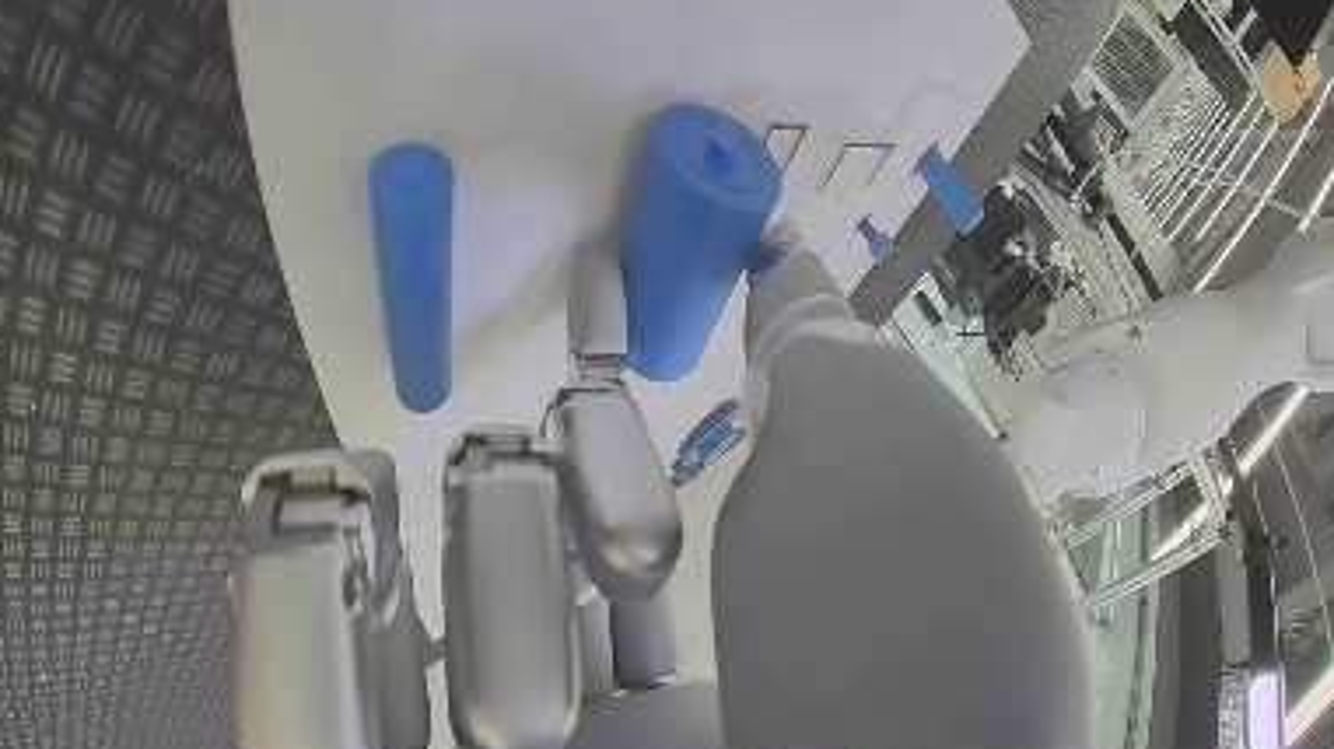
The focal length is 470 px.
What's your best estimate of how long the thinner blue peg is?
4.7 cm.

From this vantage point, how far off is the thinner blue peg?
7.1 cm.

Estimate the camera's range to the blue cylinder.
10.7 cm.

